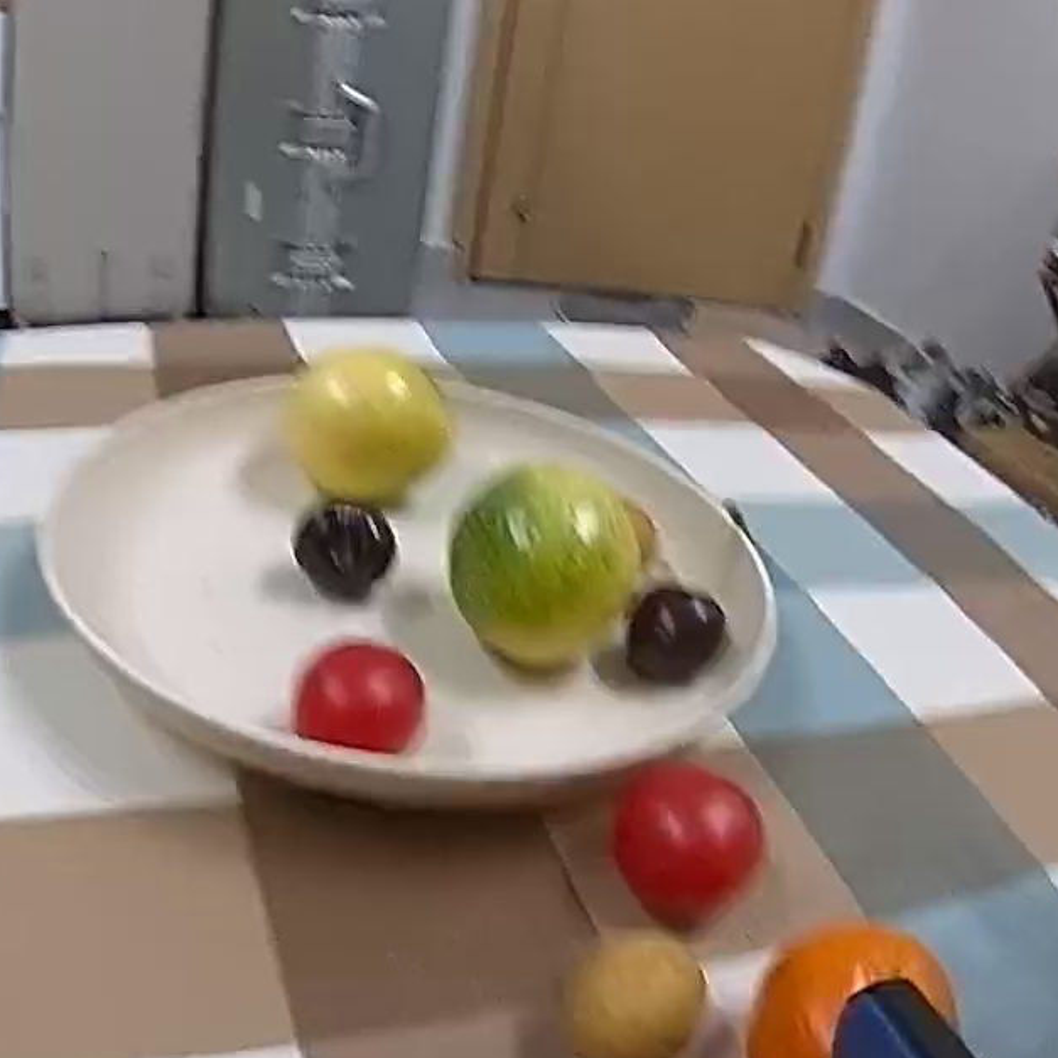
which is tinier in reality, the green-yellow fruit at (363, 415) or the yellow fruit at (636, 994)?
The yellow fruit
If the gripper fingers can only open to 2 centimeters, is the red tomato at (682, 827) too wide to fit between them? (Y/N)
Y
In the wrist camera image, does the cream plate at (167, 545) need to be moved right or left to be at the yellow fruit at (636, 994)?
Right
